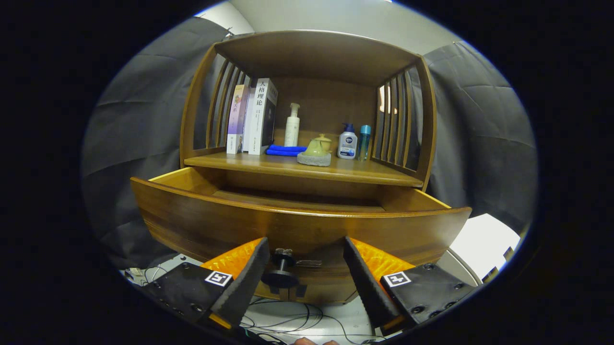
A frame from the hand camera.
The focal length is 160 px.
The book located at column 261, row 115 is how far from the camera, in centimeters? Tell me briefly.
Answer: Roughly 37.7 centimeters from the viewpoint.
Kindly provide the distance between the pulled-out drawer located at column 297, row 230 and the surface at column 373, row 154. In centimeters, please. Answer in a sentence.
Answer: They're about 53.2 centimeters apart.
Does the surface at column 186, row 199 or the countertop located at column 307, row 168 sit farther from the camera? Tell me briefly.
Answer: Probably the countertop located at column 307, row 168.
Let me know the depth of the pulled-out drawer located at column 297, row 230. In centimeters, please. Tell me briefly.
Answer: 13.2 centimeters, roughly.
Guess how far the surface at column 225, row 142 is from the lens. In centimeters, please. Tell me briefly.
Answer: 41.7 centimeters.
